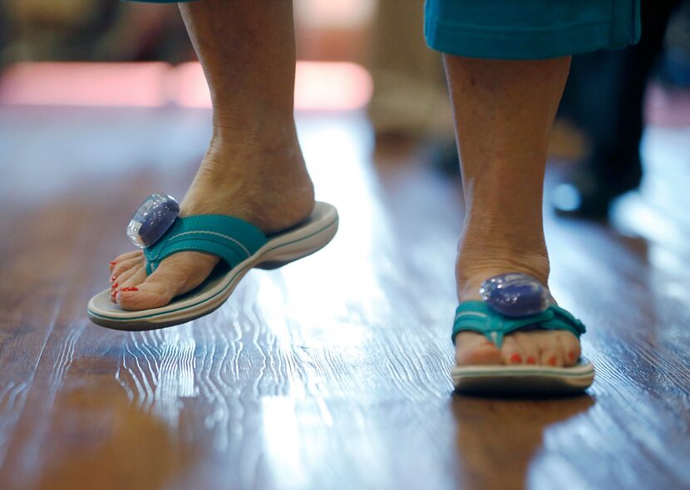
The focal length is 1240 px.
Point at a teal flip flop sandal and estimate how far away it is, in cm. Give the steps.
Location: (228, 271)
Edge pixels: (91, 319), (335, 212)
Size in pixels = sqrt((335 - 91)**2 + (319 - 212)**2) = 266 px
True size ~ 19.1 cm
Distance from the camera = focal length * true size / size in pixels = 1240 * 19.1 / 266 = 89.0 cm
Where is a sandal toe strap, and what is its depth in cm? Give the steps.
Location: (510, 325)
Edge pixels: (455, 320), (583, 325)
Size in pixels = sqrt((583 - 455)**2 + (325 - 320)**2) = 128 px
True size ~ 8.4 cm
Distance from the camera = focal length * true size / size in pixels = 1240 * 8.4 / 128 = 81.4 cm
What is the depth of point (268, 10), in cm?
90.7
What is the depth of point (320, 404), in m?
0.778
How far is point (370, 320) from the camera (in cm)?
94.9
